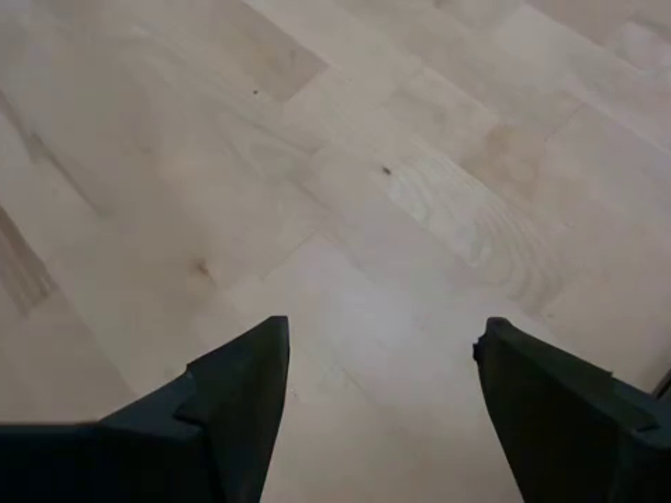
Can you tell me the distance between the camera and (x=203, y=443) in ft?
0.181

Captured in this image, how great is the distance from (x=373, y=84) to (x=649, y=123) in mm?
182

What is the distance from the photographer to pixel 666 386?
0.226m

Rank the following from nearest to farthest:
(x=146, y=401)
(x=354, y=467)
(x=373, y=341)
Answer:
(x=146, y=401)
(x=354, y=467)
(x=373, y=341)

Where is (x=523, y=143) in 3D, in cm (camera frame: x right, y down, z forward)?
(12.2, -7.0, 29.0)

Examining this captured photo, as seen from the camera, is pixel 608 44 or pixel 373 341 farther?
pixel 608 44

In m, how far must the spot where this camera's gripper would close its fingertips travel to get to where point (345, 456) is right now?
0.151

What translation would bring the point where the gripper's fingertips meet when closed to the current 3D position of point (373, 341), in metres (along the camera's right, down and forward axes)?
(0.009, 0.031, 0.144)

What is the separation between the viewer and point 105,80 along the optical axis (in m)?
0.348

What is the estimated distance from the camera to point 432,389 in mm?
240

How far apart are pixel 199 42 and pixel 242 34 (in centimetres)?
3.4

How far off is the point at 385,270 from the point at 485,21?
0.209m

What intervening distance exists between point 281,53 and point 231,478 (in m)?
0.330

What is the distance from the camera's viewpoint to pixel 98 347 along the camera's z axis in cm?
26.9

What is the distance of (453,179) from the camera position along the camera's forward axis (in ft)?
0.936

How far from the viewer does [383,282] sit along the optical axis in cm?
26.5

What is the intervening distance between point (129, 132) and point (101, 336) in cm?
14.7

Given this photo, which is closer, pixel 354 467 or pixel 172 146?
pixel 354 467

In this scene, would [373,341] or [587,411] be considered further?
[373,341]

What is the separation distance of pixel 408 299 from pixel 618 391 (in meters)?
0.192

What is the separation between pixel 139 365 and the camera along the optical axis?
0.860 ft

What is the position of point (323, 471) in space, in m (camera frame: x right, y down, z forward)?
(-0.006, 0.113, 0.231)

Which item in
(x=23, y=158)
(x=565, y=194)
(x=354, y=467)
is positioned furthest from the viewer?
(x=23, y=158)

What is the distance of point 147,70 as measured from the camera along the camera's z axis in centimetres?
34.7

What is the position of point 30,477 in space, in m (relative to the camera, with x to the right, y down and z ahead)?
(-0.023, 0.017, 0.035)

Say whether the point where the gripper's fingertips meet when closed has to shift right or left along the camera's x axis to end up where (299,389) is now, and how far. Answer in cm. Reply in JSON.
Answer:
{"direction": "left", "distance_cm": 3.2}

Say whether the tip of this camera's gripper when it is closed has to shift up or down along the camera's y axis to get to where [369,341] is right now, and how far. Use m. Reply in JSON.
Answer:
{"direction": "down", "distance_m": 0.031}
